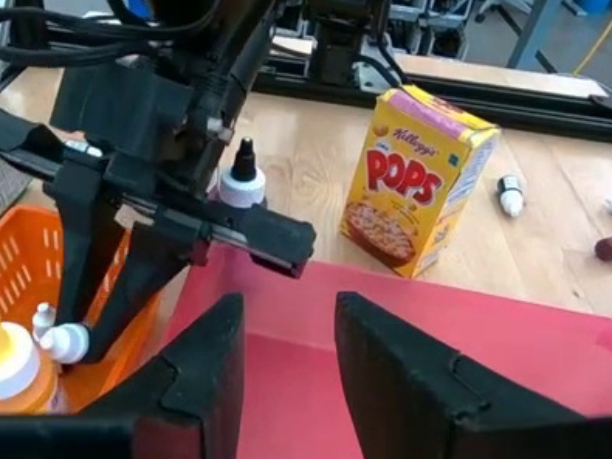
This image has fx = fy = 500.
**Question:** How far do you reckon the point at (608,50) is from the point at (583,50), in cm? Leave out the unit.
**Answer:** 23

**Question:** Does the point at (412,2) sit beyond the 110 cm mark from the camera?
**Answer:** yes

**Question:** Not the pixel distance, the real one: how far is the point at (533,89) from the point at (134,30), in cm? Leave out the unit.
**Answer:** 63

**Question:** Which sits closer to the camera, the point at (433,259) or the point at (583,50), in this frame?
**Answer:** point at (433,259)

